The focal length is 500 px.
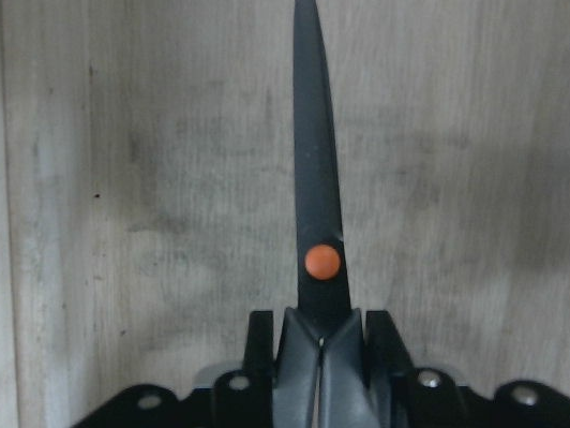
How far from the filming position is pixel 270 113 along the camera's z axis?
17.1cm

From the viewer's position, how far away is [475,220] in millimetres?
180

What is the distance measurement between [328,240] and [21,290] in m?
0.095

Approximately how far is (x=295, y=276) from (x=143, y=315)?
59 mm

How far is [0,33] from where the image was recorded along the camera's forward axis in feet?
0.452

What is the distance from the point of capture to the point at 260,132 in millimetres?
172

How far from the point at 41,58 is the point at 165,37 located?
4.0cm

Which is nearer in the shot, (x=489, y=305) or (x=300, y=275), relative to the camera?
(x=300, y=275)

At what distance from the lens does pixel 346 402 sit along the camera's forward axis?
143 mm

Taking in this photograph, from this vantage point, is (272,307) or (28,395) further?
(272,307)

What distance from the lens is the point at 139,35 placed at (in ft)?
0.538

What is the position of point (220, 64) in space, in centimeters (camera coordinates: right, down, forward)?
(-2.2, -5.1, 16.7)

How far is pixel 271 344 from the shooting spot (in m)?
0.137

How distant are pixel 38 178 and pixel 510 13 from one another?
16.3 centimetres

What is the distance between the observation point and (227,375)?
11.8 centimetres

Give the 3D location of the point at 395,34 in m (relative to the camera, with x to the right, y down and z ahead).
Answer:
(0.037, -0.060, 0.166)

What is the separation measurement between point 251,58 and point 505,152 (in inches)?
3.73

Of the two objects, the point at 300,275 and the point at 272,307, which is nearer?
the point at 300,275

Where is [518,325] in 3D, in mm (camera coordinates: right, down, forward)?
(88, 42, 188)

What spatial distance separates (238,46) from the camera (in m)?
0.166

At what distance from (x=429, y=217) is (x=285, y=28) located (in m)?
0.083
